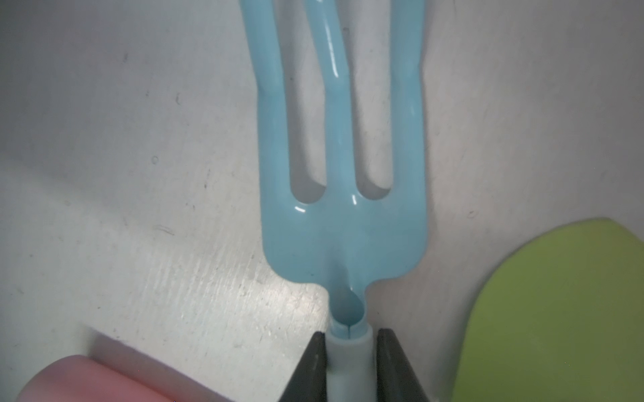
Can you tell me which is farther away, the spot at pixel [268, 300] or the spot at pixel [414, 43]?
In terms of distance to the camera, between the spot at pixel [268, 300] and the spot at pixel [414, 43] the larger belongs to the spot at pixel [268, 300].
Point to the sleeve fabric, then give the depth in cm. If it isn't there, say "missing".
missing
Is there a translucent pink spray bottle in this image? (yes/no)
no
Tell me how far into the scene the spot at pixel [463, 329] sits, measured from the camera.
The spot at pixel [463, 329] sits 9.3 cm from the camera.
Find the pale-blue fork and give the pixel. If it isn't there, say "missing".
[343, 174]
